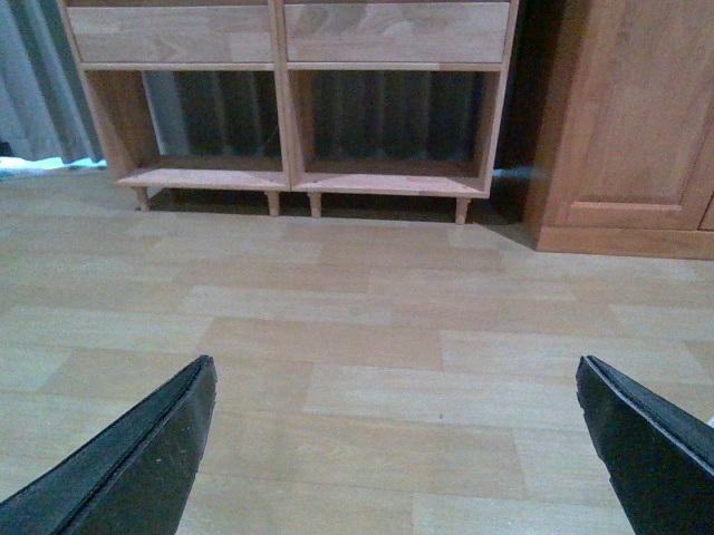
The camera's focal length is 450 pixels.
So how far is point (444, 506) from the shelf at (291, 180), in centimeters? About 101.7 centimetres
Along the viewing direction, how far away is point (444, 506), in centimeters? About 60.3 centimetres
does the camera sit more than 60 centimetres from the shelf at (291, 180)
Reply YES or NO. YES
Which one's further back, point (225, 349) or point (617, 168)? Point (617, 168)
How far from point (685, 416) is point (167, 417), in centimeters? About 9.1 centimetres
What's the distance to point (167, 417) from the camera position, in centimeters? About 7.9 centimetres
